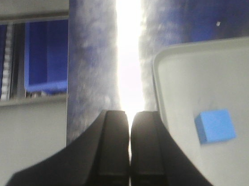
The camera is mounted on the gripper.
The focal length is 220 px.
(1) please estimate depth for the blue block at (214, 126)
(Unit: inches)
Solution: About 10.6 inches
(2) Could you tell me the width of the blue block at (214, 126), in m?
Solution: About 0.044 metres
